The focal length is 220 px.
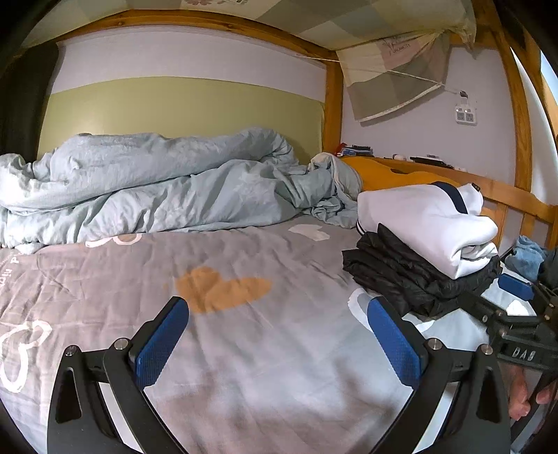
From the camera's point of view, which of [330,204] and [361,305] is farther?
[330,204]

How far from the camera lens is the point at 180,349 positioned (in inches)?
7.01

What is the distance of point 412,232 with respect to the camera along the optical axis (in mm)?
262

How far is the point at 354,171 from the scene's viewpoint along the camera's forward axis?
743 millimetres

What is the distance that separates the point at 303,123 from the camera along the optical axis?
103.8 centimetres

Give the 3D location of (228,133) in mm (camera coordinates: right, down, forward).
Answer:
(-222, -447, 853)

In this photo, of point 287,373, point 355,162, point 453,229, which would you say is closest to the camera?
point 287,373

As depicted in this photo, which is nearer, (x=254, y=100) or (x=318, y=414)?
(x=318, y=414)

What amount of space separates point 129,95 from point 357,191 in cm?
99.1

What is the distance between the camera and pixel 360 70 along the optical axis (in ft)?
2.60

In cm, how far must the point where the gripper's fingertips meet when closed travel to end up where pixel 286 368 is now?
9.8

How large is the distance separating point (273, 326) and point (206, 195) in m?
0.38

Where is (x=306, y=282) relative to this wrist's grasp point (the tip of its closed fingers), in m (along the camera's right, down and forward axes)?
(0.042, 0.036, 0.192)

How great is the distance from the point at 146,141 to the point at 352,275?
1.993ft

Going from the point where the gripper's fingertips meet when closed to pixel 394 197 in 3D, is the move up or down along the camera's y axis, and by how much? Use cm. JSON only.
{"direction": "up", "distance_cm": 9.9}

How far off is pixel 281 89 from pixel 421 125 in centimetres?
69.8

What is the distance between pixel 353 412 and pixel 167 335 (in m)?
0.15

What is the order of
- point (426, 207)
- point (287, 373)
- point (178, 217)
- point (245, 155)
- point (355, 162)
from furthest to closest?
point (355, 162) → point (245, 155) → point (178, 217) → point (426, 207) → point (287, 373)

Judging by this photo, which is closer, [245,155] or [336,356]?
[336,356]

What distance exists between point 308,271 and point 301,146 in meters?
0.90

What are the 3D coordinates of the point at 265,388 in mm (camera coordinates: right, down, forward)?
(-11, 130, 149)

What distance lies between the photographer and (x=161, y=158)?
1.491 ft

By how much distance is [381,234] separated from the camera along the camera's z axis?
314 millimetres

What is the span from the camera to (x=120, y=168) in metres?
0.39

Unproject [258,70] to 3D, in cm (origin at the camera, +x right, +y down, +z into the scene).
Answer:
(-9.8, -80.1, 81.6)

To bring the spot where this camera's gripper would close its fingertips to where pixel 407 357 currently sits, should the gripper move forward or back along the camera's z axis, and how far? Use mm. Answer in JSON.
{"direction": "back", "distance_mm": 68}

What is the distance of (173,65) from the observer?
612 millimetres
